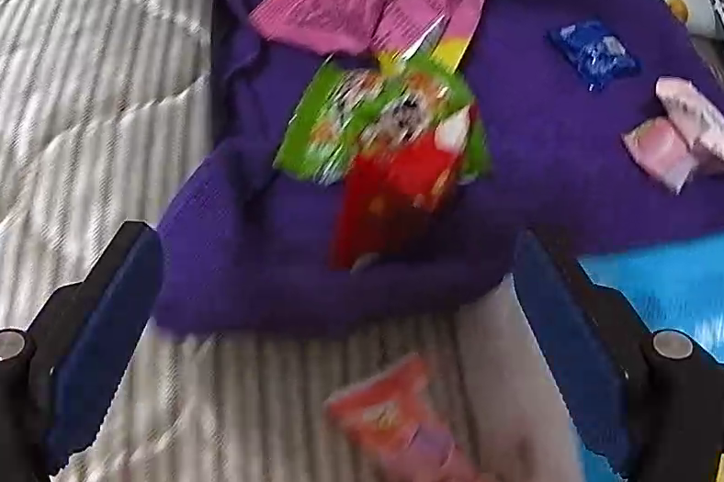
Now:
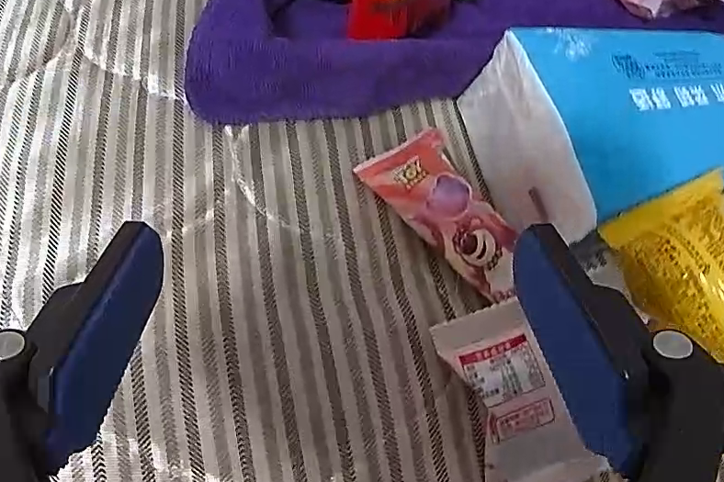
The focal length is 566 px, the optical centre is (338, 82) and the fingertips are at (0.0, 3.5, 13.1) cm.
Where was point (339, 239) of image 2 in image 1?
[302, 480]
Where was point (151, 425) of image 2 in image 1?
out of view
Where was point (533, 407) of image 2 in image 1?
out of view
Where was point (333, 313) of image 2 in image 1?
out of view
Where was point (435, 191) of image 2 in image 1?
[412, 440]
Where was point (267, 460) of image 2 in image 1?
out of view
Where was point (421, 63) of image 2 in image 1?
[412, 295]
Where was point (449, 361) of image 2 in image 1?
out of view
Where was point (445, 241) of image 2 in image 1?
out of view
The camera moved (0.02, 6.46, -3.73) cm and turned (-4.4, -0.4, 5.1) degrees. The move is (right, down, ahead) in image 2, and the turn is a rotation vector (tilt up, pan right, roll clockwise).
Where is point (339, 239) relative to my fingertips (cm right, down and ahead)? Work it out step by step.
In image 1: (302, 480)
Lens distortion: too large to triangulate
Depth by eye: about 20.7 cm
Right of the camera: about 0.0 cm
Down from the camera: about 5.9 cm
Offset = (right, down, depth) - fingertips = (0.0, 5.9, 20.7) - (0.0, 3.5, 13.1) = (0.0, 2.4, 7.6) cm
Between the fingers? no
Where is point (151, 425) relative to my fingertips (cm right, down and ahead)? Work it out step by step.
In image 1: out of view, so can't triangulate
Depth by eye: about 14.9 cm
Right of the camera: about -6.0 cm
Down from the camera: about 10.9 cm
Offset = (right, down, depth) - fingertips = (-6.0, 10.9, 14.9) - (0.0, 3.5, 13.1) = (-6.0, 7.4, 1.8) cm
Between the fingers? no
